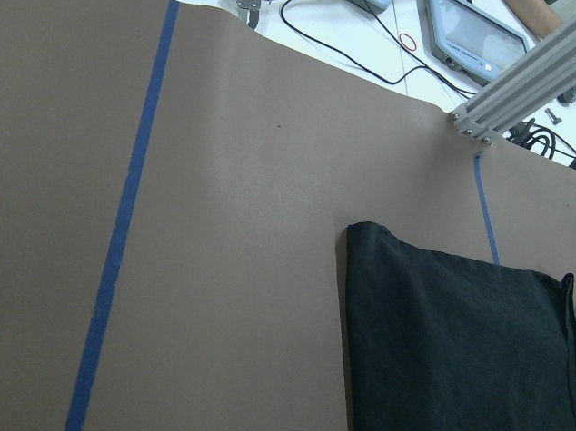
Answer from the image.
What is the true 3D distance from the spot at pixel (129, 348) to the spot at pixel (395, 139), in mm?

About 359 mm, straight-line.

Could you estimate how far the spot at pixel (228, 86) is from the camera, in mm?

Maybe 407 mm.

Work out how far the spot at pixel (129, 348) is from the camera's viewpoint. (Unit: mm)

Its depth is about 273 mm.

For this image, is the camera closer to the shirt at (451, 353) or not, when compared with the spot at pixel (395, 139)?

Yes

